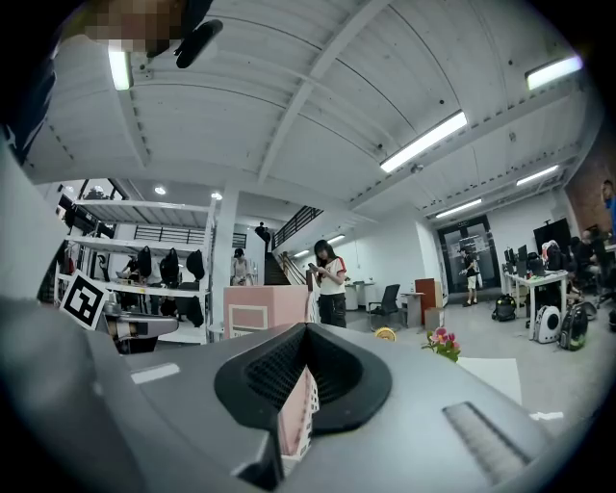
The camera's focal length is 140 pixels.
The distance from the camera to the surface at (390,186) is 2.26 m.
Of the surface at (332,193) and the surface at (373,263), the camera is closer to the surface at (332,193).
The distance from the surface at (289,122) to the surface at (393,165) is 1.31 m.
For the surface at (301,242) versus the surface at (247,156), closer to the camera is the surface at (247,156).
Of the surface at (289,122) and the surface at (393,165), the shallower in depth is the surface at (289,122).
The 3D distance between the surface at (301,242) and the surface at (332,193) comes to 2.96 m.
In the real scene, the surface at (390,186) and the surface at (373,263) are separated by 2.06 m, point to point.
